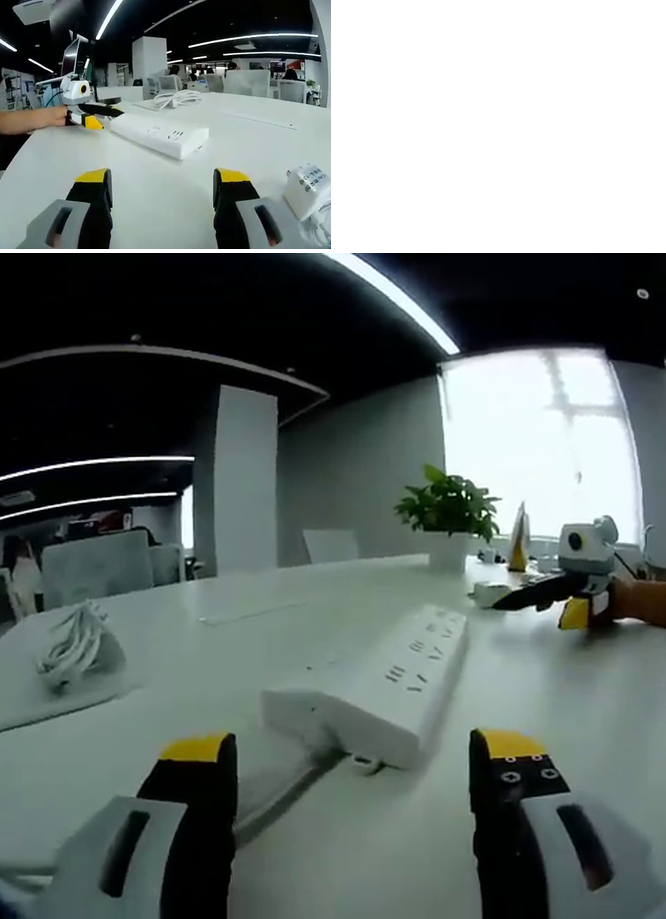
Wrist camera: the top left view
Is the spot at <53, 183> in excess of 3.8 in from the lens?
yes

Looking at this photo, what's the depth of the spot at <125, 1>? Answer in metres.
about 2.227 m

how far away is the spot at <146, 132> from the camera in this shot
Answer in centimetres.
about 24.0 cm

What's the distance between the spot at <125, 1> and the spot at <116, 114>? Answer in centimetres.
about 350.6 cm

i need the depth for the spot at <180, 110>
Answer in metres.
about 0.511 m

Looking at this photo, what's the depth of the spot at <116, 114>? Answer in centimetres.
about 35.7 cm

